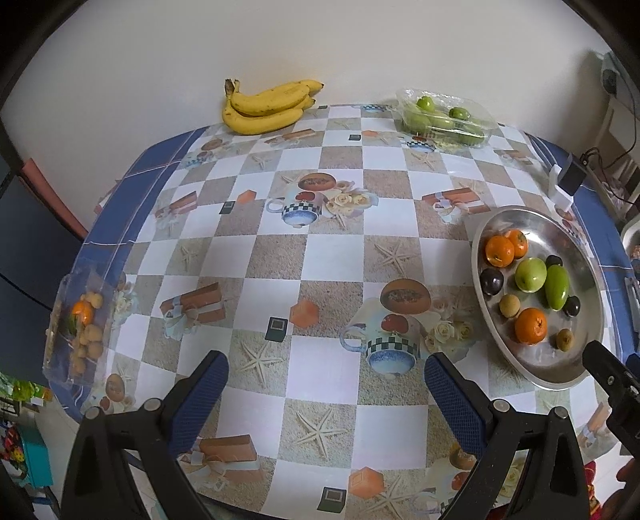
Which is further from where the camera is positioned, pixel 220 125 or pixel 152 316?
pixel 220 125

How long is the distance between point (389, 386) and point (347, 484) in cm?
10.2

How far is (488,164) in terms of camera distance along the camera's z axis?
325 millimetres

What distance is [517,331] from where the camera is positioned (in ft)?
0.635

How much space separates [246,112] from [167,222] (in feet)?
0.888

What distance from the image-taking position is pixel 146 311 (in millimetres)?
270

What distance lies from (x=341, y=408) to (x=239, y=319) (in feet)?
0.454

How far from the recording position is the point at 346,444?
0.184m

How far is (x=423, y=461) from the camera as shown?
0.537ft

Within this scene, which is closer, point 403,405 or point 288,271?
point 403,405

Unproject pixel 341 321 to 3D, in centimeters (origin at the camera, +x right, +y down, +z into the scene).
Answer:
(1.7, 3.9, 23.9)

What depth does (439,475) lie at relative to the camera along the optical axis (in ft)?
0.500

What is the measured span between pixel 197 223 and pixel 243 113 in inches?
10.61

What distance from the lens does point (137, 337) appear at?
25.4cm

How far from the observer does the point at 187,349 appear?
0.791 feet

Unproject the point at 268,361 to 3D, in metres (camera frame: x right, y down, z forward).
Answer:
(-0.054, 0.078, 0.228)

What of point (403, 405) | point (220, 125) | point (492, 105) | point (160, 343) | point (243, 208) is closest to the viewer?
point (403, 405)
